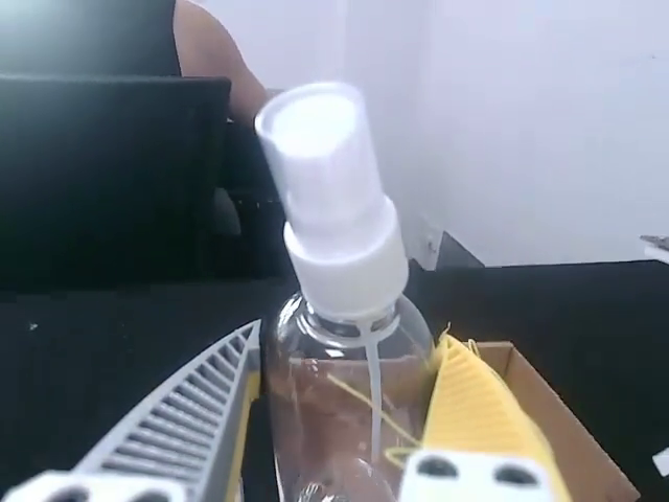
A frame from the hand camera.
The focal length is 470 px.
(1) quick q: the point at [564, 54] farther from cam than the point at [414, 187]? (Y/N)
Solution: N.
(2) How far does the point at [445, 132] sit from the point at [414, 187]?
Solution: 317 mm.
(3) Please report the distance between the lens and the point at [134, 307].
Solution: 434 mm.
